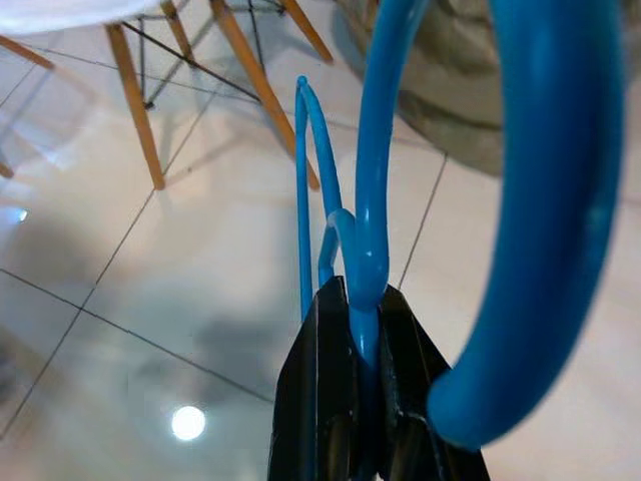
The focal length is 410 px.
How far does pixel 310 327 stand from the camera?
7.8 centimetres

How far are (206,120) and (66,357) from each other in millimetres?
584

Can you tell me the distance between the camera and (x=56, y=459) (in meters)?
0.73

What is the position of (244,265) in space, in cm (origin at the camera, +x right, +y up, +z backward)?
(-14.8, -6.5, -78.6)

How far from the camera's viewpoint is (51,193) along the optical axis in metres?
0.93

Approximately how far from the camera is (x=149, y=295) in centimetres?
79.9

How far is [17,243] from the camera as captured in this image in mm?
892

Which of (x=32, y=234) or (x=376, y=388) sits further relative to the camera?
(x=32, y=234)

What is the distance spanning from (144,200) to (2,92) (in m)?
0.59

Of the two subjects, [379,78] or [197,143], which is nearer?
[379,78]

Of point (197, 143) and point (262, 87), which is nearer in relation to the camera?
point (262, 87)

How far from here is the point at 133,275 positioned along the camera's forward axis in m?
0.82

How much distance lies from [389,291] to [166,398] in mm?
754

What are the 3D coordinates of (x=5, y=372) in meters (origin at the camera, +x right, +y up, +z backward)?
(-0.625, -0.280, -0.796)

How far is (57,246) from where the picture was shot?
0.87 m

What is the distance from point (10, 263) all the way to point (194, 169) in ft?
1.47

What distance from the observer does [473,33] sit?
0.55 metres

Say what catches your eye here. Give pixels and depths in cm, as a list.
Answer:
- hook (540,199): 4.4 cm
